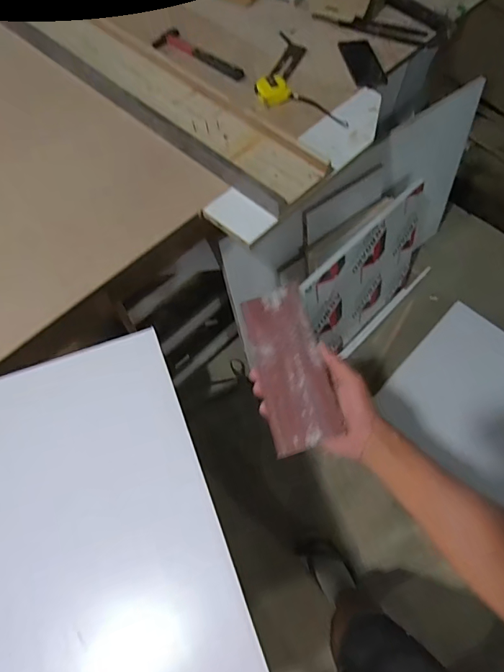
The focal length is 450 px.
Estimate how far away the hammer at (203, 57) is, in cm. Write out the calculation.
Edge pixels: (153, 40), (245, 77)
True size parallel to the image plane ~ 23.4 cm
Size in pixels = sqrt((245 - 153)**2 + (77 - 40)**2) = 99 px
Depth = focal length * true size / size in pixels = 450 * 23.4 / 99 = 106.4 cm
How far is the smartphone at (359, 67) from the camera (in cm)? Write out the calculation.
Edge pixels: (351, 40), (375, 88)
True size parallel to the image plane ~ 13.2 cm
Size in pixels = sqrt((375 - 351)**2 + (88 - 40)**2) = 54 px
Depth = focal length * true size / size in pixels = 450 * 13.2 / 54 = 110.0 cm
